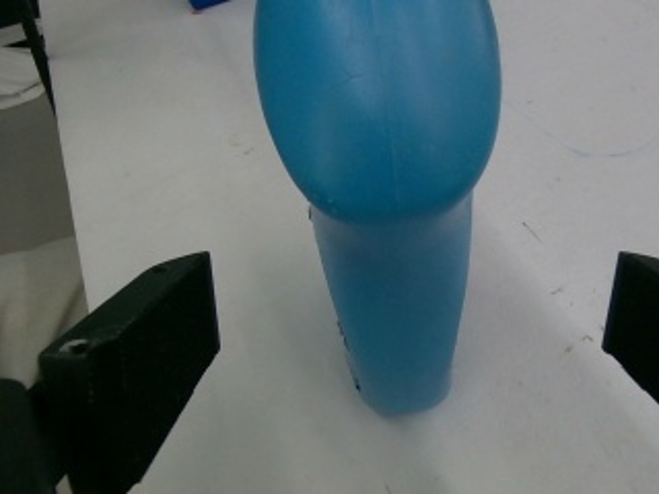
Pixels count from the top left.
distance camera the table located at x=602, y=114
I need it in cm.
29
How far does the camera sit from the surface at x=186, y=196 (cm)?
30
